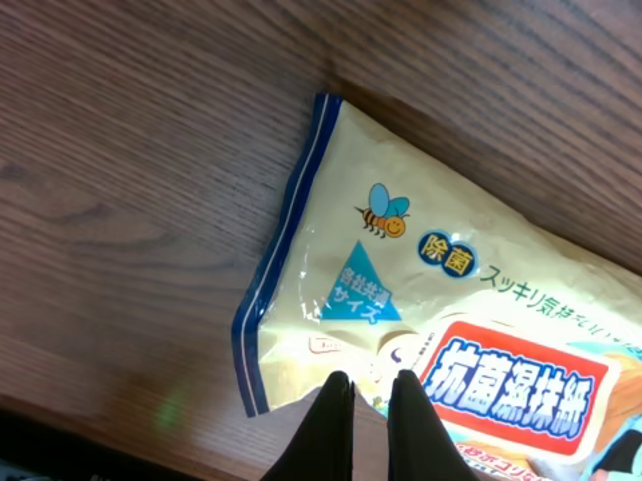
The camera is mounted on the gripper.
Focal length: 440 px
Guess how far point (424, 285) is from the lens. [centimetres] 14.9 centimetres
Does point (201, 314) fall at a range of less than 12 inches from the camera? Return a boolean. true
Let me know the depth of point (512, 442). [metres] 0.179 metres
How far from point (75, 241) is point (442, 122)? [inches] 6.9 inches
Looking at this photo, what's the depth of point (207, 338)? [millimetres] 235 millimetres
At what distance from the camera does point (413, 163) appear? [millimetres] 145 millimetres
